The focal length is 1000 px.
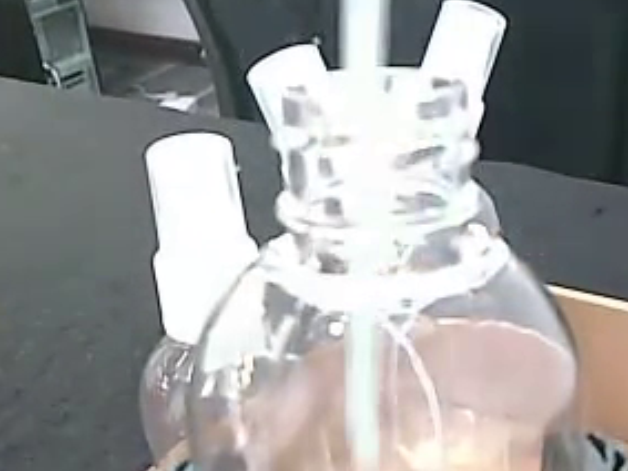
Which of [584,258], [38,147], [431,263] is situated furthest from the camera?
[38,147]

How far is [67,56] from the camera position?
281.9 cm

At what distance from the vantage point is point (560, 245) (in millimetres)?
473

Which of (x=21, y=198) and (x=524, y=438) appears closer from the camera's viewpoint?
(x=524, y=438)

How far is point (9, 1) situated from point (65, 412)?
239.8cm

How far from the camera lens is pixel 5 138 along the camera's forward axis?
0.626 meters

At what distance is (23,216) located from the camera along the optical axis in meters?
0.540

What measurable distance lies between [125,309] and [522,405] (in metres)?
0.363

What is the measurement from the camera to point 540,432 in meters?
0.108

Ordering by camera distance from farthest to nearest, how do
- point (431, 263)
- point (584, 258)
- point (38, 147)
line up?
point (38, 147) > point (584, 258) > point (431, 263)

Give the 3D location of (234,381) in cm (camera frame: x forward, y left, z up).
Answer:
(11.1, 0.9, -1.6)

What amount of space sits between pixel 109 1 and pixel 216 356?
115.43 inches

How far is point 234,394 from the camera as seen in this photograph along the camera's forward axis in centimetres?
11.1

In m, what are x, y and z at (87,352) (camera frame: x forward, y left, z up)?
(0.430, 0.093, -0.049)

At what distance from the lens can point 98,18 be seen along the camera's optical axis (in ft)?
9.709

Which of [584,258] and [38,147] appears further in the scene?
[38,147]

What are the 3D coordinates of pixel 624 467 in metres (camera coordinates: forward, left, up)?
(0.112, -0.036, -0.027)

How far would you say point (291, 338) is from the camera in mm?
109

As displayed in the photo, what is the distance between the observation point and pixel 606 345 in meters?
0.356

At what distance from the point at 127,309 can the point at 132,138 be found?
0.587 ft

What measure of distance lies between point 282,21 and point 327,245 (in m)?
0.660

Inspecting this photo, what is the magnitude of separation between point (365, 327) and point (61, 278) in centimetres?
39.5
